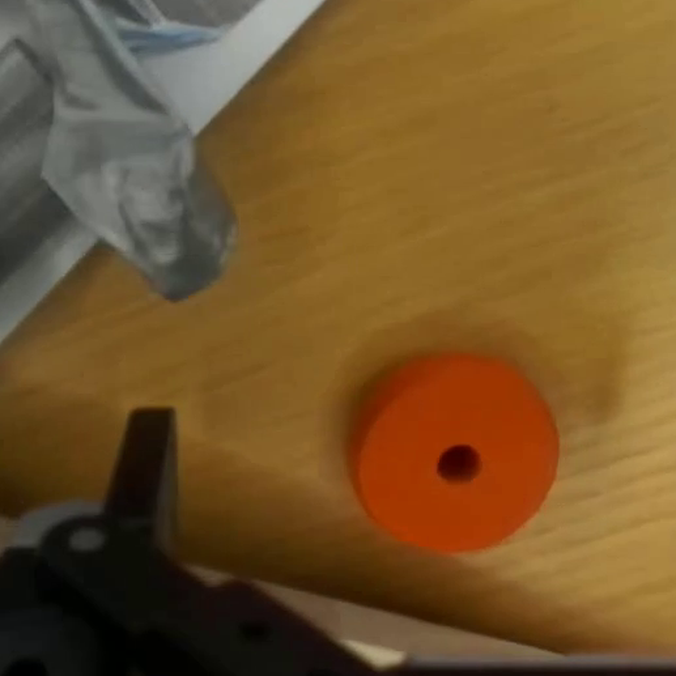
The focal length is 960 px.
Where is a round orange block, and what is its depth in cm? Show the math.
Location: (456, 434)
Edges: (352, 453), (557, 453)
Apparent span = 557 - 352 = 205 px
True span ≈ 3.6 cm
Depth = focal length · true span / apparent span = 960 · 3.6 / 205 = 16.9 cm
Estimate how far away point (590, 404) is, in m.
0.177
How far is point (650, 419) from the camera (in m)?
0.179
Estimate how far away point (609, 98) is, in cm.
15.8
